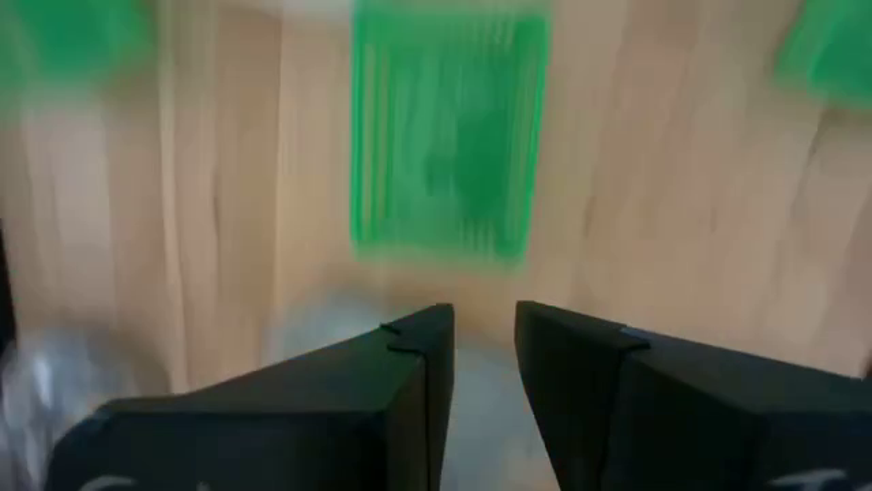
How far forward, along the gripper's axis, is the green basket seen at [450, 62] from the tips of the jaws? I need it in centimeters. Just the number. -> 21.1
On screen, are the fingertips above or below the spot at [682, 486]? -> above
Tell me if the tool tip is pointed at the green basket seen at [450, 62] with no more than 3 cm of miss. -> no
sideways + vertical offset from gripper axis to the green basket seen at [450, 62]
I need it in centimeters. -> left: 0.4, then up: 7.2
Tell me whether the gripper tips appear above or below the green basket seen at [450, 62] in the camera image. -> below
